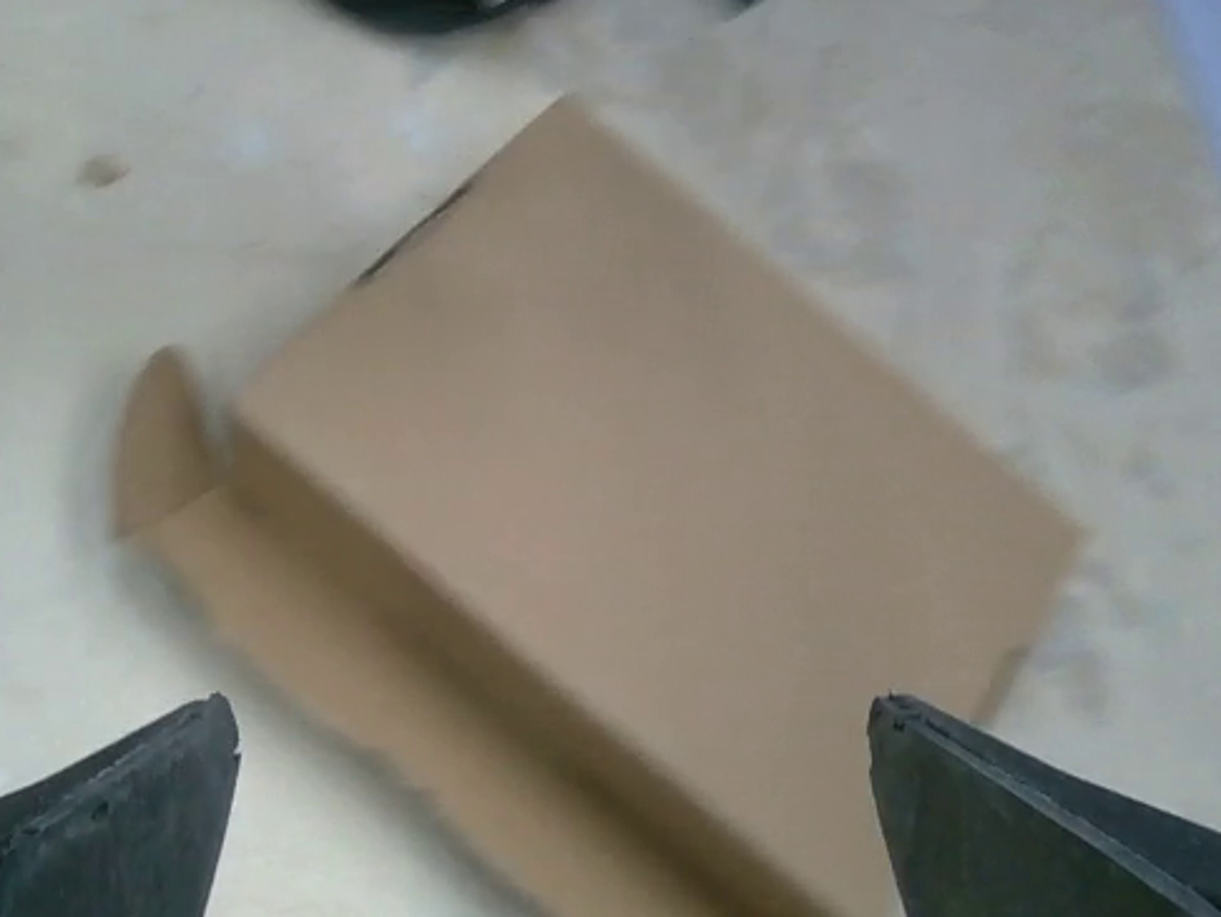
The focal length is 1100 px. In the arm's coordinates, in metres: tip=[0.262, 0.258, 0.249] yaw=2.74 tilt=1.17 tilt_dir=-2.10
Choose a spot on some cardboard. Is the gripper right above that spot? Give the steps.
Cardboard: at (596, 528)
Spot straight below the gripper: (355, 804)
Offset right in the image ≈ 0.065 m
Offset up in the image ≈ 0.083 m
Image right, in the arm's axes = (cos(yaw), sin(yaw)) = (cos(2.74), sin(2.74)) = (-0.920, 0.391)
Image up, in the arm's axes = (-sin(yaw), cos(yaw)) = (-0.391, -0.920)
Move = offset right · image right + offset up · image up = 0.065 · (-0.920, 0.391) + 0.083 · (-0.391, -0.920) = (-0.092, -0.051) m
New position = tip + move = (0.262, 0.258) + (-0.092, -0.051) = (0.170, 0.207) m
Length of the move = √((-0.092)² + (-0.051)²) = 0.105 m
Lined up (within 0.02 m)? 0.105 ≥ 0.02, so no
